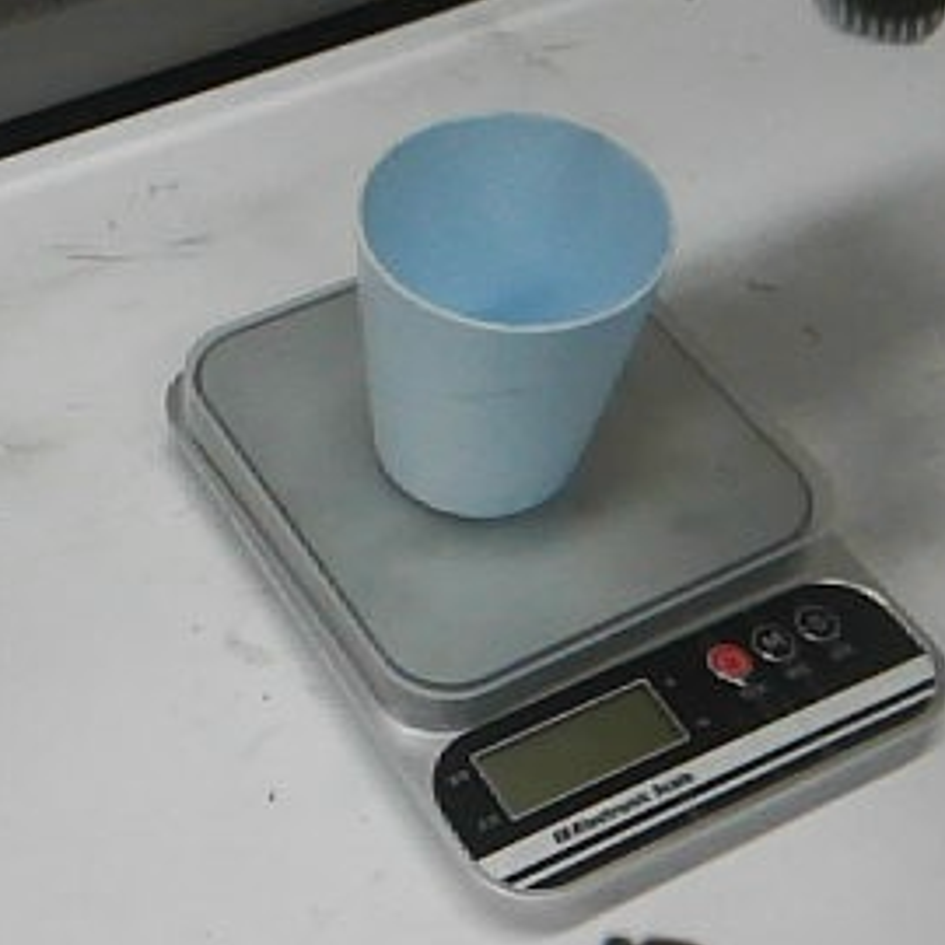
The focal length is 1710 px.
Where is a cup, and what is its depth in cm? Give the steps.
Location: (516, 232)
Opposite edges: (514, 113), (514, 512)
Span in pixels = 512 - 113 = 399 px
Physical span ≈ 10.0 cm
Depth = focal length × physical span / span in pixels = 1710 × 10.0 / 399 = 42.9 cm
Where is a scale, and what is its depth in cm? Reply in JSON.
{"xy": [607, 680], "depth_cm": 44.9}
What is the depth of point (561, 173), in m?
0.432
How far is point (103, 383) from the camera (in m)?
0.542
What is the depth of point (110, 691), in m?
0.473
